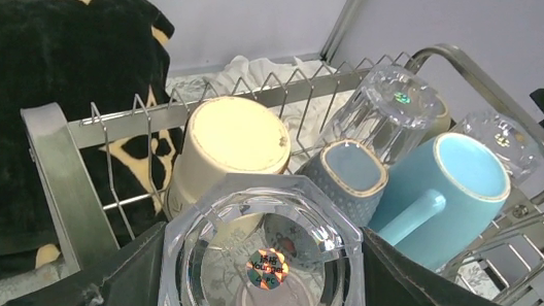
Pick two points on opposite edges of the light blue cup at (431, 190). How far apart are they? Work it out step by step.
Actual size: about 7.1 cm
Edge pixels: (397, 161), (481, 232)
Apparent size = sqrt((481 - 397)^2 + (232 - 161)^2) = 110 px
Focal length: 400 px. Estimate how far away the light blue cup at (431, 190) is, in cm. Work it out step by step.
Distance from the camera = focal length * actual size / apparent size = 400 * 7.1 / 110 = 25.8 cm
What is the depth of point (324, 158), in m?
0.246
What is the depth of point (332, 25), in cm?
104.4
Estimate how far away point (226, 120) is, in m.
0.245
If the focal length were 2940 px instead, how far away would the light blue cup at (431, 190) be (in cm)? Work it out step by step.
Distance from the camera = focal length * actual size / apparent size = 2940 * 7.1 / 110 = 189.8 cm
